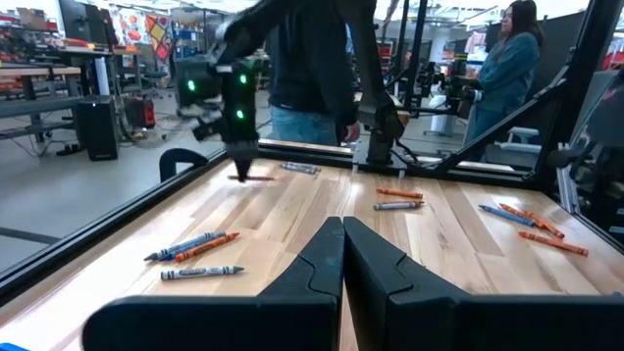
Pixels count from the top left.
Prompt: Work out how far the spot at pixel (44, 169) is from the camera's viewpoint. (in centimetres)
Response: Maybe 303.4 cm.

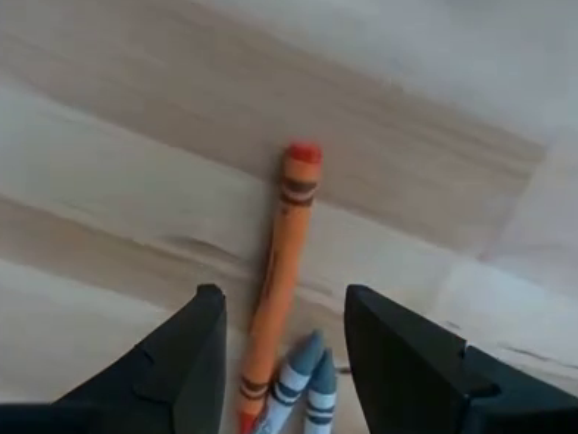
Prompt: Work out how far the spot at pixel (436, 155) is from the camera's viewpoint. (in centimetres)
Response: Maybe 12.9 cm.

